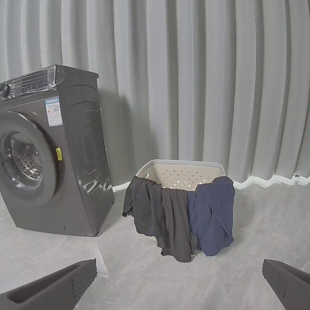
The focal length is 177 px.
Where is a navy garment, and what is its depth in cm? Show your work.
Position in the image: (212, 215)
Edge pixels: (189, 218), (233, 214)
Size in the image = sqrt((233 - 189)**2 + (218 - 214)**2) = 44 px
Physical size ~ 17.3 cm
Distance = focal length * physical size / size in the image = 177 * 17.3 / 44 = 69.6 cm
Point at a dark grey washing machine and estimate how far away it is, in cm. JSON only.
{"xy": [43, 151], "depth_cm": 62.7}
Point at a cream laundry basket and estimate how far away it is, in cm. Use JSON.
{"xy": [182, 173], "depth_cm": 93.4}
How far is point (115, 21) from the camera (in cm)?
92.3
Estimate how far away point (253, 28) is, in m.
0.906
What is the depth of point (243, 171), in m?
1.332
